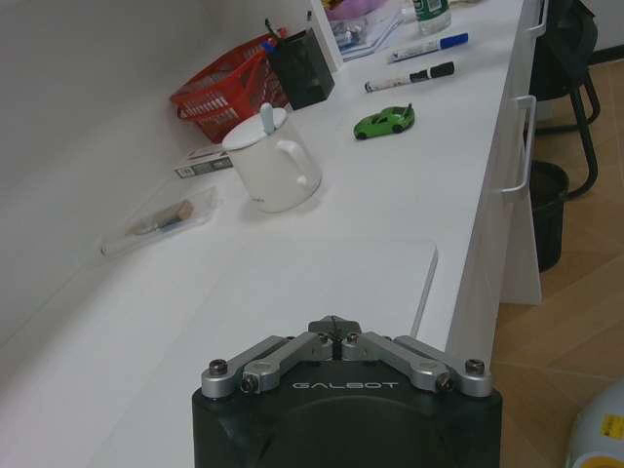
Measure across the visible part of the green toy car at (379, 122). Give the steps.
True size ≈ 7.9 cm
Opposite edges: (354, 127), (414, 116)
Apparent size = √((414 - 354)² + (127 - 116)²) = 61 px
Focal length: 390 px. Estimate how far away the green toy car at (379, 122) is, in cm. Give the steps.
Distance from the camera = focal length × true size / apparent size = 390 × 7.9 / 61 = 50.5 cm
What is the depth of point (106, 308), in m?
0.476
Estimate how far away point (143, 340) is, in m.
0.391
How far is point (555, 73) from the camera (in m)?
1.008
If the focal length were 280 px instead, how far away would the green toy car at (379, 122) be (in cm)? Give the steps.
Distance from the camera = focal length × true size / apparent size = 280 × 7.9 / 61 = 36.3 cm
